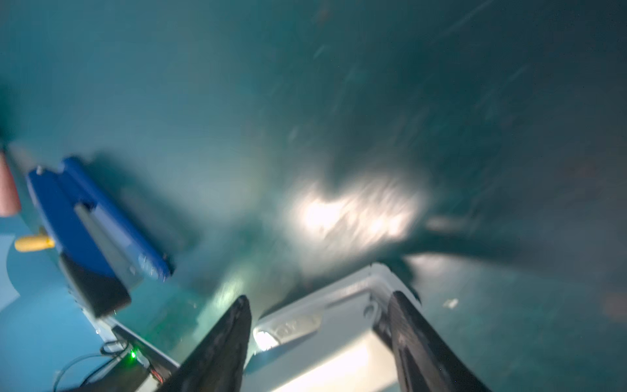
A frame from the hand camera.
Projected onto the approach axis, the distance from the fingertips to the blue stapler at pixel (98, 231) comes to 4.3 inches.
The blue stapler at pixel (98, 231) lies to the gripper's left.
